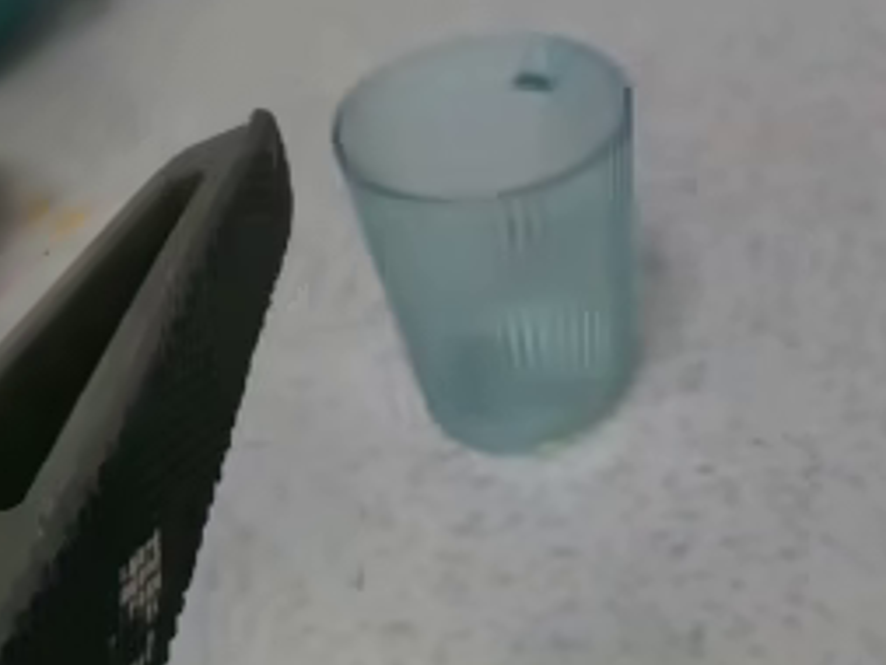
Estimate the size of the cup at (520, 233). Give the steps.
True size: about 12.6 cm
Opposite edges: (456, 41), (585, 426)
Size in pixels = sqrt((585 - 456)^2 + (426 - 41)^2) = 406 px
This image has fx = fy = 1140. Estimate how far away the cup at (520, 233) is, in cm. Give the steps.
Depth = focal length * true size / size in pixels = 1140 * 12.6 / 406 = 35.4 cm
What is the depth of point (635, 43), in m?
0.55
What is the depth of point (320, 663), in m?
0.31
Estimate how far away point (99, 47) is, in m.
0.60
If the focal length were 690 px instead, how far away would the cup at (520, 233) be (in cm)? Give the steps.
Depth = focal length * true size / size in pixels = 690 * 12.6 / 406 = 21.4 cm
